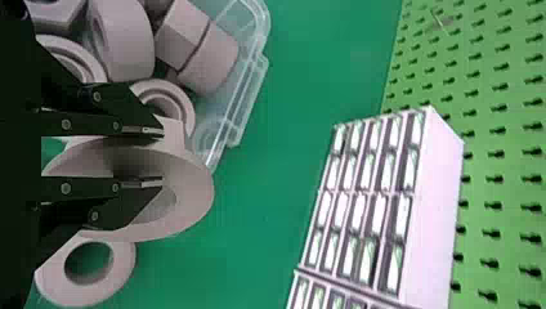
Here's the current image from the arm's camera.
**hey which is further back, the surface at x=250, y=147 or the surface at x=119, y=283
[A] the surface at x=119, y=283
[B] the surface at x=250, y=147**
B

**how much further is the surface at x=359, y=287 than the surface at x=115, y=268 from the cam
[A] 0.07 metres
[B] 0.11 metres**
B

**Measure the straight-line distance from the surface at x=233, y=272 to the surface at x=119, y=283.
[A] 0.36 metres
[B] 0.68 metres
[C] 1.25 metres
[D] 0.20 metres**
D

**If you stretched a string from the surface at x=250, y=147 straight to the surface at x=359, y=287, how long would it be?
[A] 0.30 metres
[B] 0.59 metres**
A

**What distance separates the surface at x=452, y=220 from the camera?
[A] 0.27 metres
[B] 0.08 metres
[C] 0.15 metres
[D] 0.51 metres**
D

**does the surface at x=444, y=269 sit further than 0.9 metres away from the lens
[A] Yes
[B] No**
B

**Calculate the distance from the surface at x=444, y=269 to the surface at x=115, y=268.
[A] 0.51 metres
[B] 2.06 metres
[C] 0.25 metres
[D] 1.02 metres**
A

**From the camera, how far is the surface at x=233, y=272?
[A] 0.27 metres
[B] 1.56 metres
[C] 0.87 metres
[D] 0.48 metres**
D

